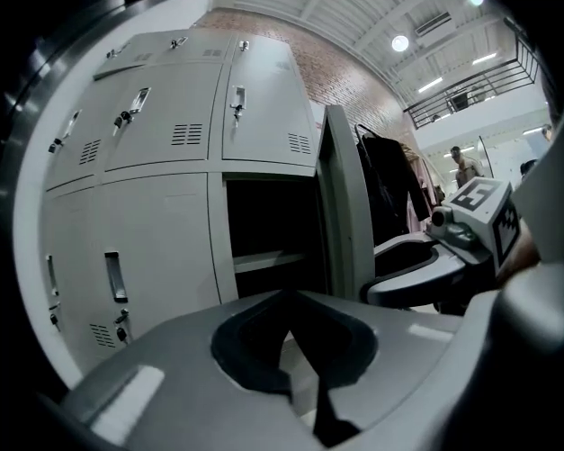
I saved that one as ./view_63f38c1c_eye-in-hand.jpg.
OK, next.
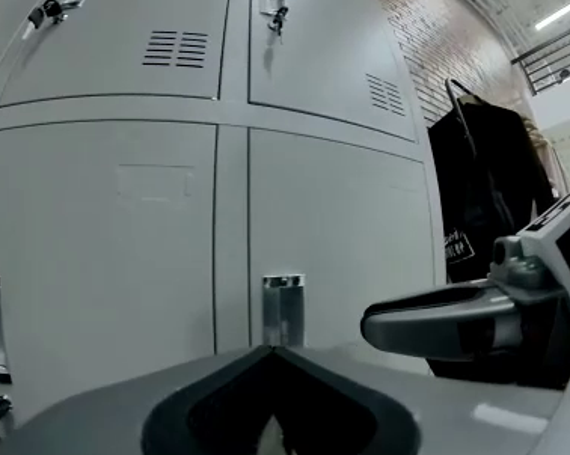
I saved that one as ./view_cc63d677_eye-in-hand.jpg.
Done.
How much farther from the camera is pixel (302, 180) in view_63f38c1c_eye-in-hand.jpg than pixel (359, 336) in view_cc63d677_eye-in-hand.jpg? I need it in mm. 139mm.
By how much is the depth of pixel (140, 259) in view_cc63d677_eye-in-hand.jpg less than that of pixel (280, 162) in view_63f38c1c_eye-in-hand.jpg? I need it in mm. 158mm.
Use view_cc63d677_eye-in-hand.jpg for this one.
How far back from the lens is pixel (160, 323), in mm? Approx. 165mm.
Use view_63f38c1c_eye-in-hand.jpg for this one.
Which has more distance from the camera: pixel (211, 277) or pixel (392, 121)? Pixel (392, 121).
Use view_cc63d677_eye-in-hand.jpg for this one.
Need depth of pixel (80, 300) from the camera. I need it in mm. Approx. 142mm.
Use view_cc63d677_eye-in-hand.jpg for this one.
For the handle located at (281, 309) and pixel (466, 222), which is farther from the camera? Pixel (466, 222).
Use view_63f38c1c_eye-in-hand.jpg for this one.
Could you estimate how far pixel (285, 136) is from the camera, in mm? Approx. 338mm.
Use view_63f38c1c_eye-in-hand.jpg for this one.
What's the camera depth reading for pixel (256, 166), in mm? Approx. 302mm.
